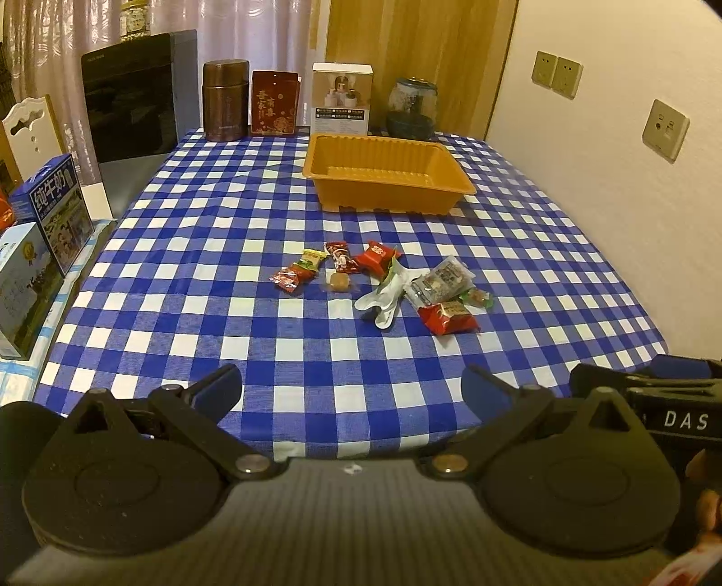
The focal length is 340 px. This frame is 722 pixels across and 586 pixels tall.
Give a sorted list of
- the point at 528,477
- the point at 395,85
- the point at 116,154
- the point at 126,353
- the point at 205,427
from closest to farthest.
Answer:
the point at 528,477, the point at 205,427, the point at 126,353, the point at 395,85, the point at 116,154

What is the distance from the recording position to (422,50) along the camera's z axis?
71.0 cm

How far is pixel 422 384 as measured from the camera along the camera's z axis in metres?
0.309

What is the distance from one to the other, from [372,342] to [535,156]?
0.689 metres

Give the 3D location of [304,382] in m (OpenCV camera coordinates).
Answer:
(-0.043, 0.090, 0.299)

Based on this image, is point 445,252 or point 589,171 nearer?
point 445,252

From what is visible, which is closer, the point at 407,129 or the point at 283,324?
the point at 283,324

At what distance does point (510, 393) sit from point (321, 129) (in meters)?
0.739

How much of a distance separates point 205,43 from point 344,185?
140.8 cm

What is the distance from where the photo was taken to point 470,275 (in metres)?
0.388

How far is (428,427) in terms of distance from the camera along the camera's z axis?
0.908 ft

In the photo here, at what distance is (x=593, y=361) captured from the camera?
1.110 feet

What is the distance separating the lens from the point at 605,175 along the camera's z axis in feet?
1.629

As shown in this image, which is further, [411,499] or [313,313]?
[313,313]

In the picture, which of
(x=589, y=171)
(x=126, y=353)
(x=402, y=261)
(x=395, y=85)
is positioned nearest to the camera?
(x=126, y=353)

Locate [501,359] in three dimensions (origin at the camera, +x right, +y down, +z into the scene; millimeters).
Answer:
(164, 82, 336)

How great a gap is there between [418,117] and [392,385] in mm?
662

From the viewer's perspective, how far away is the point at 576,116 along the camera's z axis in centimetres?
54.1

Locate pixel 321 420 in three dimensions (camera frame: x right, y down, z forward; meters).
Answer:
(-0.026, 0.117, 0.273)

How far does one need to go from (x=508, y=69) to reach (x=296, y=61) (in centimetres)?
104.1

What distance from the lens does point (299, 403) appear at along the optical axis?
0.929 feet

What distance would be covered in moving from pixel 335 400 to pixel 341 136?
514 mm

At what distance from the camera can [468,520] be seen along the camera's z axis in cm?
4.4
